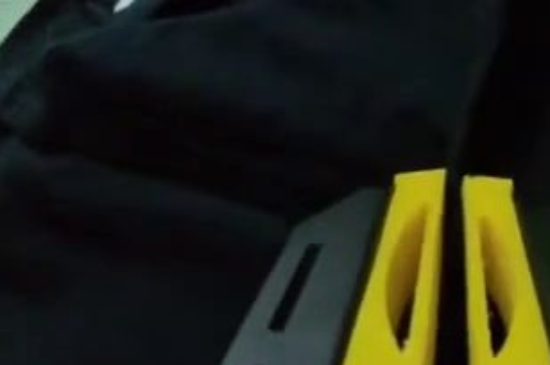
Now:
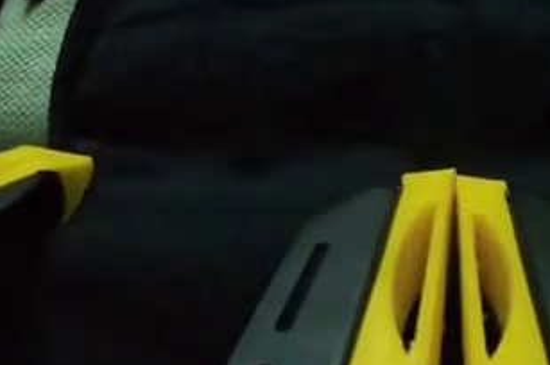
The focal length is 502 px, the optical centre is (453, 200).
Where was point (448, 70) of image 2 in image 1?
out of view
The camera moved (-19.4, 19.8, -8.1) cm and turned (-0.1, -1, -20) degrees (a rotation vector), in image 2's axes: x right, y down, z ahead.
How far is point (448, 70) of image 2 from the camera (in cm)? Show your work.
In image 1: out of view, so can't triangulate
Estimated depth ~ 26.4 cm
